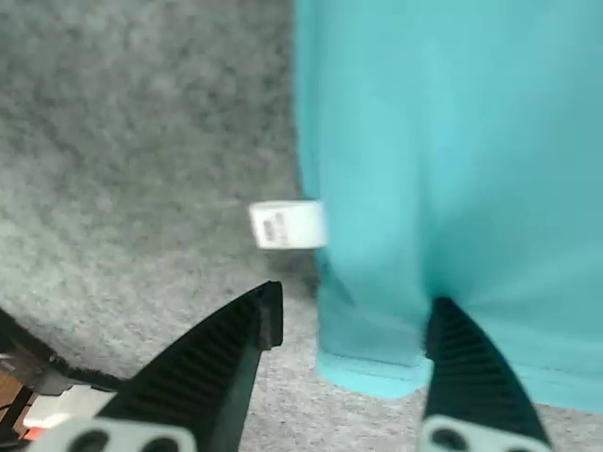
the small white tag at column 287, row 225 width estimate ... 2 centimeters
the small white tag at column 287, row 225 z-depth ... 10 centimeters
